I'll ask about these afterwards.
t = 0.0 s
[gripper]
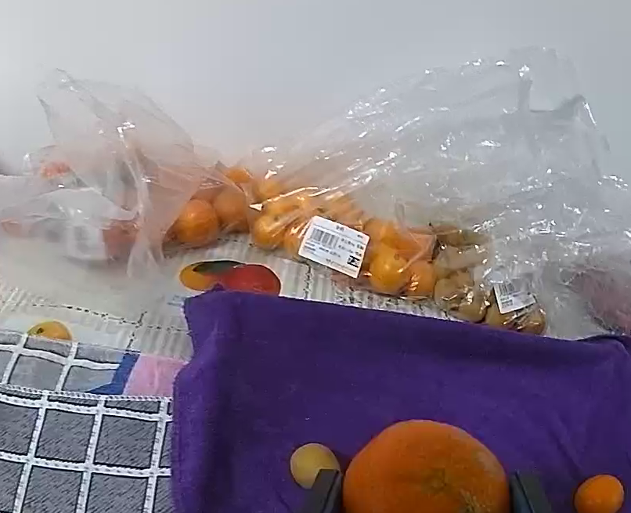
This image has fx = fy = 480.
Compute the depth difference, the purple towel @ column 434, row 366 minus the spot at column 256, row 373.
1.8 inches
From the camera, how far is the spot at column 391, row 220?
16.3 inches
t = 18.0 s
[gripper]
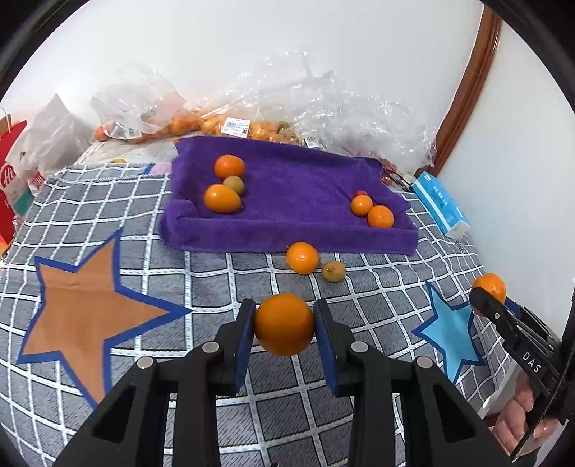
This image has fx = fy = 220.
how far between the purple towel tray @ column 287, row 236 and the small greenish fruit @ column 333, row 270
2.3 inches
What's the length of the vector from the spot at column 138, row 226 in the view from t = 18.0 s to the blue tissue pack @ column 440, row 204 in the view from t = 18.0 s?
21.2 inches
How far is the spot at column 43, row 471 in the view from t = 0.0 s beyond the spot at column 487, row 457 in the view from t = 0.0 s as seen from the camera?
5.2 inches
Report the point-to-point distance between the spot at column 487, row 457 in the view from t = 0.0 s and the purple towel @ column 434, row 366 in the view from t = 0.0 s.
9.7 inches
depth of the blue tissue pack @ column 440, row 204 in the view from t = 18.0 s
15.3 inches
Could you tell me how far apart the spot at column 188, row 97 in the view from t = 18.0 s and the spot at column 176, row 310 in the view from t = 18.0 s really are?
18.8 inches
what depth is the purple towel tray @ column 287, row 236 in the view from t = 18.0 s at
8.8 inches
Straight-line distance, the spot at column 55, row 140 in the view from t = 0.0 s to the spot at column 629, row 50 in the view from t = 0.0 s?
19.0 inches
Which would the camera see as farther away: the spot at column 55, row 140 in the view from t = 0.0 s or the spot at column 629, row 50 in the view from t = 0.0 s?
the spot at column 629, row 50 in the view from t = 0.0 s
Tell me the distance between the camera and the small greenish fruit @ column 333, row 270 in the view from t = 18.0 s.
8.7 inches
